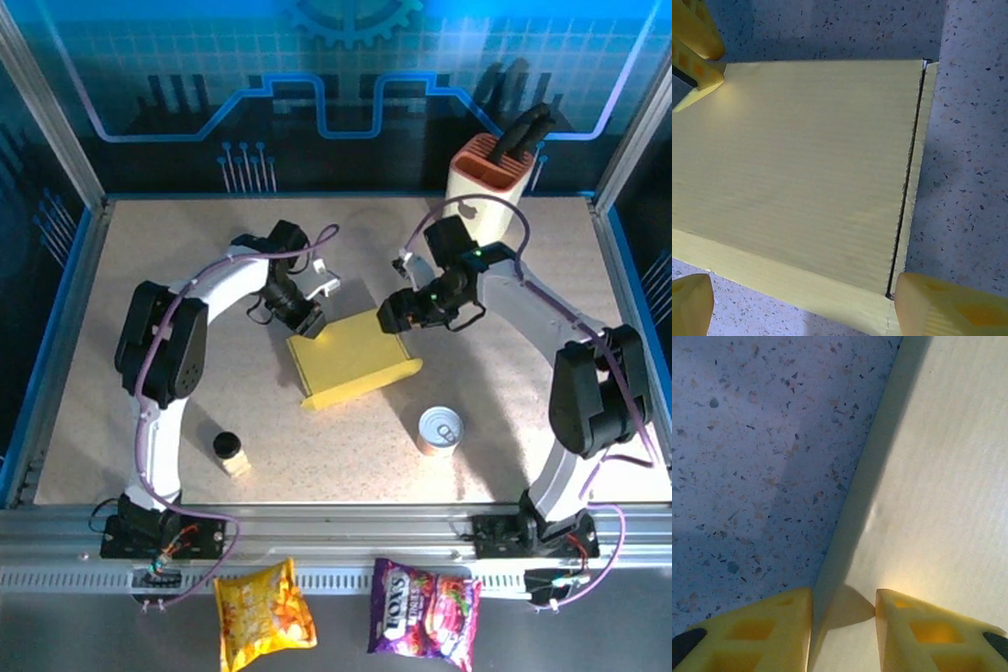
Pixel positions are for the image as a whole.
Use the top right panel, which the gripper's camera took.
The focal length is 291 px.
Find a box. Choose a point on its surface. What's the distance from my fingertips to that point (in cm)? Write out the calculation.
Where the fingertips would meet: at (803, 288), depth ≈ 9.3 cm
Box: at (783, 163), depth ≈ 19.0 cm
Ahead = object depth - fingertip depth = 19.0 - 9.3 = 9.7 cm
Right of the fingertips ≈ -1.2 cm
Down from the fingertips ≈ -4.6 cm
Distance = √(ahead² + right² + down²) = √(9.7² + (-1.2)² + (-4.6)²) = 10.8 cm
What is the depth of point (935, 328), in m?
0.067
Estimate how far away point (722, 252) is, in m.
0.218
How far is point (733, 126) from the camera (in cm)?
20.5
